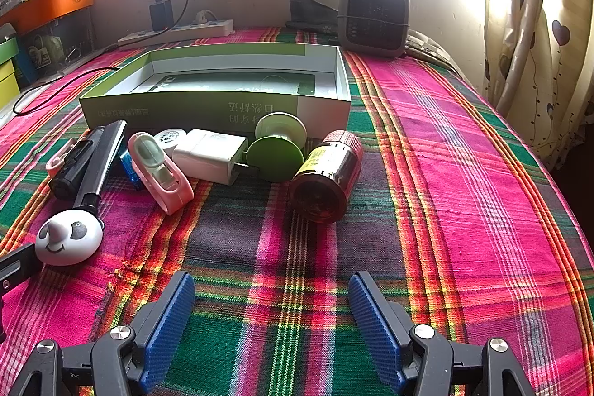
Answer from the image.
* **estimated width of the white charger block at column 209, row 155:** 1.7 inches
* **true distance the white charger block at column 209, row 155 to the pink clip at column 171, row 198:** 1.4 inches
